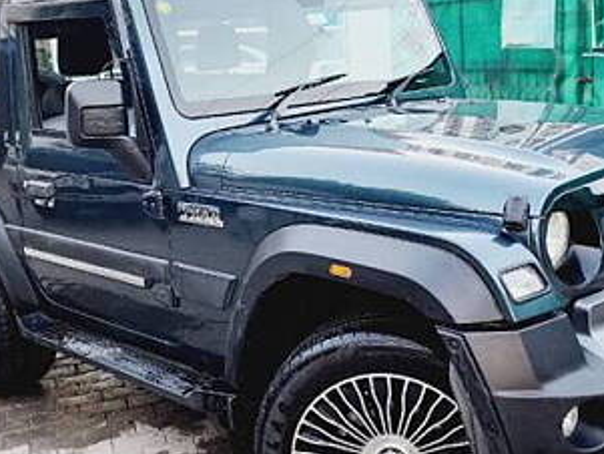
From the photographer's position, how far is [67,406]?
14.7 feet

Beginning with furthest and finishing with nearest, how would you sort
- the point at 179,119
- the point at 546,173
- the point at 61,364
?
the point at 61,364 → the point at 179,119 → the point at 546,173

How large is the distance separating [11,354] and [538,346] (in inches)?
117

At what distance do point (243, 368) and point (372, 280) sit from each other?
794mm

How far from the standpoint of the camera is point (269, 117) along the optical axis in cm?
333

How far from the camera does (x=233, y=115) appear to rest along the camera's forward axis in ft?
10.9

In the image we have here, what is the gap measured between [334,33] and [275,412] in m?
1.67

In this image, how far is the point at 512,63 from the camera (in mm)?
10294

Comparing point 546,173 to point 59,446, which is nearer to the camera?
point 546,173

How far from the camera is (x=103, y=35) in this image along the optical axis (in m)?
3.45

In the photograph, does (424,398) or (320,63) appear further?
(320,63)

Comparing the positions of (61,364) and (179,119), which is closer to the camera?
(179,119)

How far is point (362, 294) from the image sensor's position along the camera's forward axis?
9.02ft

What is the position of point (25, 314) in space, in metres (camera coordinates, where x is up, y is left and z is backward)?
(-0.42, 1.33, -4.33)

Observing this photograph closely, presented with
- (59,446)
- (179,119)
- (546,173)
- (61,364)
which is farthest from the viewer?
(61,364)

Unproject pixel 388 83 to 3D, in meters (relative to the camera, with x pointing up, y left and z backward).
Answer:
(0.61, -0.37, -3.75)

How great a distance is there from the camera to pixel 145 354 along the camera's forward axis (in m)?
3.67

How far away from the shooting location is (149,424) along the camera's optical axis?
13.7ft

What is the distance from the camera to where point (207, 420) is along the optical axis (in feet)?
13.7

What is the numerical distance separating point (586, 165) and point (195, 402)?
1.63 metres

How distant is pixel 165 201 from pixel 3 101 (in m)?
1.28

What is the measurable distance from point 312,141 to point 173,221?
62 cm

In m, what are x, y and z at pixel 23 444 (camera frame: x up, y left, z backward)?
(-1.00, 1.27, -4.08)
